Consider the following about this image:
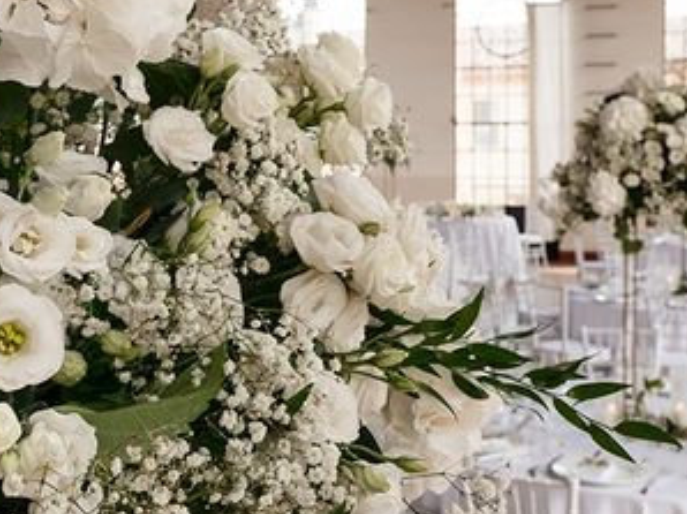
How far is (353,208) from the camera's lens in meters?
0.97

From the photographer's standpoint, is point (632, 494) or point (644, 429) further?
point (632, 494)

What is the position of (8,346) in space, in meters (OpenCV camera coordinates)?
(-0.19, 0.05, 0.75)

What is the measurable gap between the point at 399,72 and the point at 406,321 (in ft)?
55.6

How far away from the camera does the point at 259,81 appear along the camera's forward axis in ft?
3.11

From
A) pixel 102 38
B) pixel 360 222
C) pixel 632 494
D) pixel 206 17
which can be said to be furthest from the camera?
pixel 632 494

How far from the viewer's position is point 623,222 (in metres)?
4.75

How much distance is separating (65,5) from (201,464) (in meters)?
0.31

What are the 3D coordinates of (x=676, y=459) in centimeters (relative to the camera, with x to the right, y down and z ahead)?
(110, 68, 455)

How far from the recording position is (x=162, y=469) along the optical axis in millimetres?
868

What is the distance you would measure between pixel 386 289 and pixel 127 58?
0.25 m

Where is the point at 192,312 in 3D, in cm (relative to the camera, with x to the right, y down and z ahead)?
(-10, 4, 86)

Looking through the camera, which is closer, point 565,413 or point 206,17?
point 565,413

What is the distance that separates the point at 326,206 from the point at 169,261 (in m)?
0.14

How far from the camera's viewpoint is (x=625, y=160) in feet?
15.2

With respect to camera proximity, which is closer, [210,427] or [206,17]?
[210,427]

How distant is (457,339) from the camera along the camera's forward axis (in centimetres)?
98

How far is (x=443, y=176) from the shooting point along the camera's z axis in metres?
17.8

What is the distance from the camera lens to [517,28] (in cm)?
1738

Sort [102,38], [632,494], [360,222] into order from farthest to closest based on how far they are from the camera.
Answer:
[632,494] > [360,222] > [102,38]

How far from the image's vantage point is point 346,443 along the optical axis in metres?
0.99

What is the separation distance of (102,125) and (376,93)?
219 millimetres

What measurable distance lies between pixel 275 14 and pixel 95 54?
33 centimetres
